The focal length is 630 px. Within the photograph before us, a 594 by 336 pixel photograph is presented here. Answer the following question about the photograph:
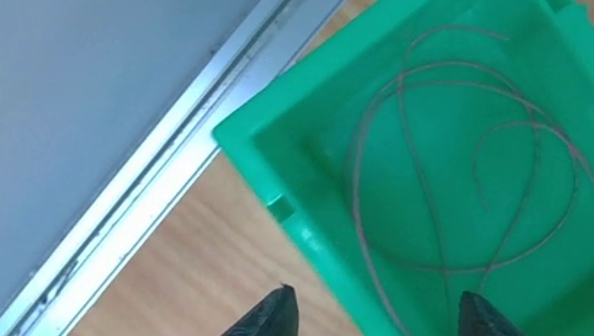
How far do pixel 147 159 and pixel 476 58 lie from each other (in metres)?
0.15

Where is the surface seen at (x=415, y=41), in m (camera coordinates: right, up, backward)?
(0.051, 0.053, -0.269)

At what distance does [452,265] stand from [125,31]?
0.533ft

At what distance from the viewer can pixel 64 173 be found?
10.73 inches

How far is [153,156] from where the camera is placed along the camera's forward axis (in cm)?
30.1

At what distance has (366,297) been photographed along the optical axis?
0.679ft

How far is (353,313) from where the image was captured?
0.21 metres

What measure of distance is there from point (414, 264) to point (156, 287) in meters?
0.12

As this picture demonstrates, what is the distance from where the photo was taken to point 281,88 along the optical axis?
0.21 m

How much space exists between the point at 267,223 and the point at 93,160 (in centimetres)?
7.8

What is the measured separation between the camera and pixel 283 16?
29.5 cm

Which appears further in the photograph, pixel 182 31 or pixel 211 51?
pixel 211 51

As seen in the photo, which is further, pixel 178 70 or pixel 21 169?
pixel 178 70

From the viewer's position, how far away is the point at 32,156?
0.807ft

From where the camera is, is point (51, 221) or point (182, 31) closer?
point (182, 31)

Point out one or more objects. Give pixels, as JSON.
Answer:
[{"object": "thin reddish-brown wire", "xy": [355, 179]}]

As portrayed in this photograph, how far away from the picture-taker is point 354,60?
0.21 metres

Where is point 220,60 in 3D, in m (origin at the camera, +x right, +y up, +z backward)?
(-0.033, 0.048, -0.300)
